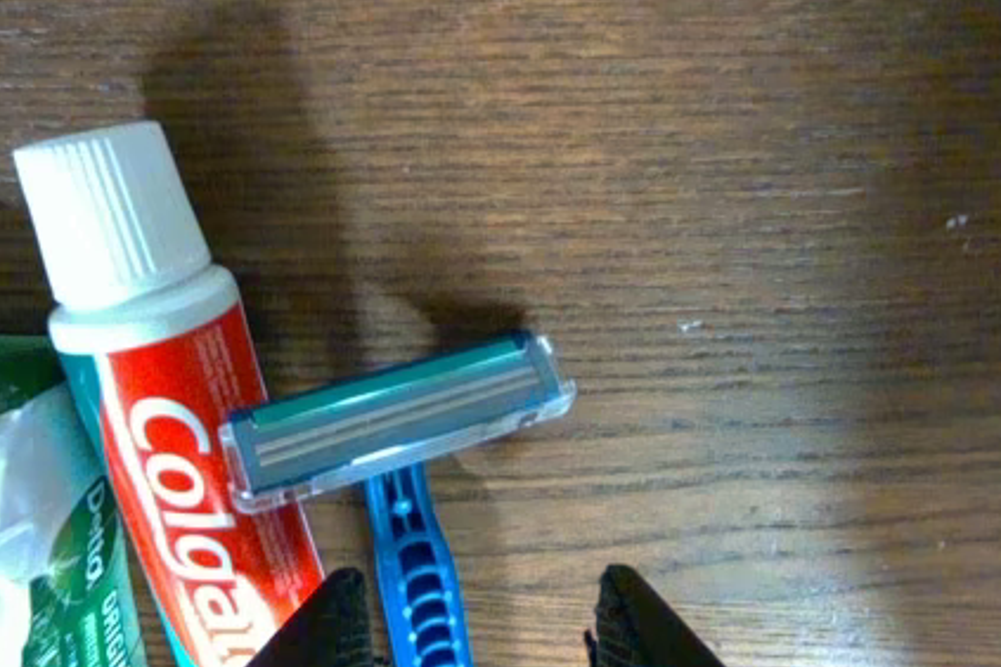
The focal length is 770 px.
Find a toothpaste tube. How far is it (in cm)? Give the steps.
Pixel: (147, 320)
Edge pixels: (92, 435), (259, 374)
Size in the image = √((259 − 92)² + (435 − 374)²) = 178 px
Actual size ≈ 2.0 cm
Distance from the camera = focal length × actual size ÷ size in the image = 770 × 2.0 ÷ 178 = 8.7 cm
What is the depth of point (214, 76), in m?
0.097
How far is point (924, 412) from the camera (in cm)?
10.8
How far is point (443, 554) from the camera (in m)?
0.109
